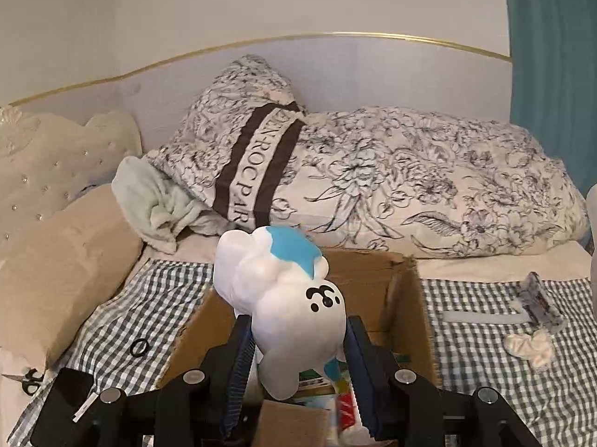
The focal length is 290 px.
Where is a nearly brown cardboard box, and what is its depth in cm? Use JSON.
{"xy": [379, 284], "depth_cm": 36.9}
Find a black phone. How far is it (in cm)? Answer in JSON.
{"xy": [70, 390], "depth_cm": 30.9}
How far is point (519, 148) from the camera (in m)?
0.62
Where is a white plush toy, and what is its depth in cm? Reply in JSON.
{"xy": [271, 273], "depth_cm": 10.5}
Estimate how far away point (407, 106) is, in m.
1.07
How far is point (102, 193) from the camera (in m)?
0.65
